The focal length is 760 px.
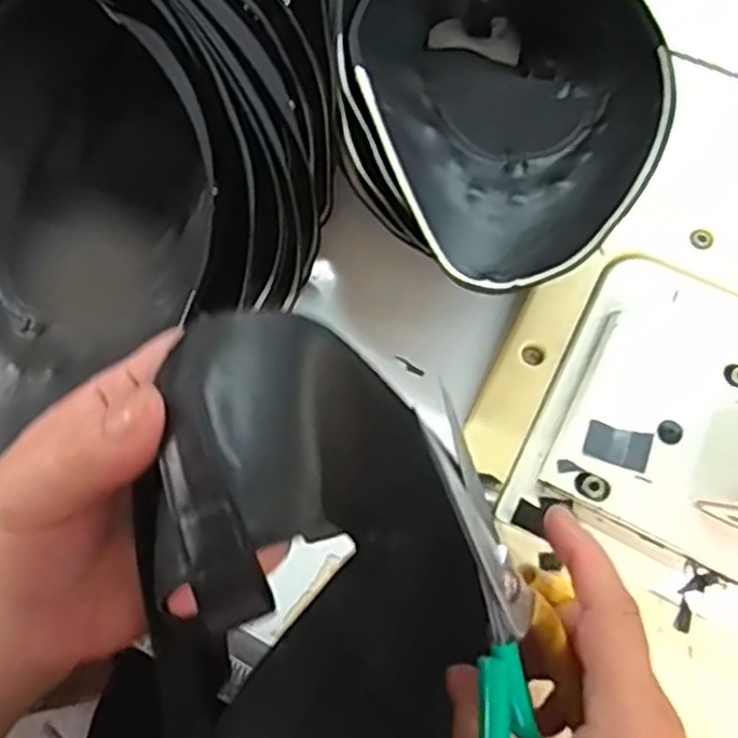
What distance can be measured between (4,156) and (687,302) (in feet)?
1.217

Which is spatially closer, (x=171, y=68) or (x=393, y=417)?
(x=393, y=417)

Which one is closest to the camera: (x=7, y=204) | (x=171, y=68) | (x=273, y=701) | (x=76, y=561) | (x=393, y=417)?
(x=76, y=561)

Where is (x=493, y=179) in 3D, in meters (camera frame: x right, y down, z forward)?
(0.065, -0.099, 0.394)

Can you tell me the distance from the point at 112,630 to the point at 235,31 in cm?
28.1

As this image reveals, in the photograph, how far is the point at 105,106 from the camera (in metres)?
0.395

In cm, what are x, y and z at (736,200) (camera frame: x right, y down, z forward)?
(21.7, -10.0, 45.5)

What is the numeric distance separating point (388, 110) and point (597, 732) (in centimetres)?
29.6

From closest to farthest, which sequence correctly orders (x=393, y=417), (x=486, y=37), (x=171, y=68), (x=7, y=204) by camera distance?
(x=393, y=417)
(x=171, y=68)
(x=7, y=204)
(x=486, y=37)

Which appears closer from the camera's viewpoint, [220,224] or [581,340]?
[220,224]

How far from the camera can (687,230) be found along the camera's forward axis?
42.9cm

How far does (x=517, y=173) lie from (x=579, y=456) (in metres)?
0.148

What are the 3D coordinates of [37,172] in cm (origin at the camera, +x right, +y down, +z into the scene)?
(-17.8, -10.6, 39.5)

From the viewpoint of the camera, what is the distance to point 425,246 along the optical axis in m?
0.375

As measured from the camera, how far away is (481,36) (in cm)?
51.4

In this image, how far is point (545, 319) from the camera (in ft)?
1.359

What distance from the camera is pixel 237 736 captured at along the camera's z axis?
285mm

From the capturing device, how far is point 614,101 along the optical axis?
1.334 feet

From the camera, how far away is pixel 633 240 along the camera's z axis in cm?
42.4

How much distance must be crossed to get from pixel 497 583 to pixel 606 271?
214mm

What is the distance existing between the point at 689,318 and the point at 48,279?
0.337 metres

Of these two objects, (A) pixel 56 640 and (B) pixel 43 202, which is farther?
(B) pixel 43 202

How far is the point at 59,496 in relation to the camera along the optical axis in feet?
0.652
